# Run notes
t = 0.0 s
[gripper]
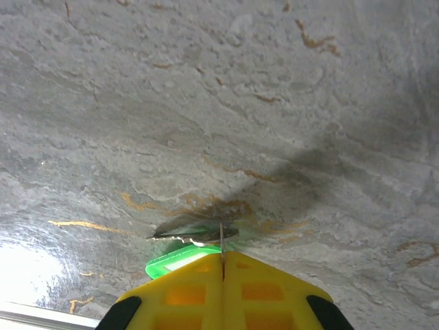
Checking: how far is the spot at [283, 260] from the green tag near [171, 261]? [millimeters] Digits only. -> 48
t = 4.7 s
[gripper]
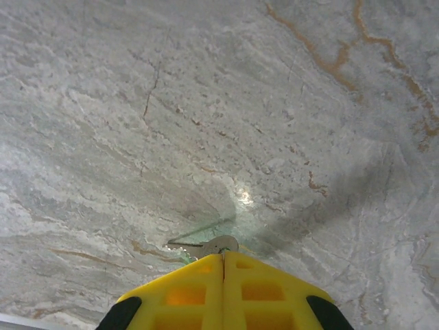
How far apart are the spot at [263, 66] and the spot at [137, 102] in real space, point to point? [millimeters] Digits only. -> 46
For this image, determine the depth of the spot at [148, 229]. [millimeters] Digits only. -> 125
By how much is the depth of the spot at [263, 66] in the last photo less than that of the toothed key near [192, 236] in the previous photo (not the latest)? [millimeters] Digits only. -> 22
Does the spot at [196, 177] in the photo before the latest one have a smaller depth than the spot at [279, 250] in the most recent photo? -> yes
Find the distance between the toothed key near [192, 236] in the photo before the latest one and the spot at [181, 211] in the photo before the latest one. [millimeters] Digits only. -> 12
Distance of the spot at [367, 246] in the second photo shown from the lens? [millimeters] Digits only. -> 136
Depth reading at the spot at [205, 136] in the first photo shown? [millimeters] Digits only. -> 95
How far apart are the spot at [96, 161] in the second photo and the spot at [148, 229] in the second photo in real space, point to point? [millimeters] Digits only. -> 40
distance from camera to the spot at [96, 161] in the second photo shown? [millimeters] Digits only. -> 106
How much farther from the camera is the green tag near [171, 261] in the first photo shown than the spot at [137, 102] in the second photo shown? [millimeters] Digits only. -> 22
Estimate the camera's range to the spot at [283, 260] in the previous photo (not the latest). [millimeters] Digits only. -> 113
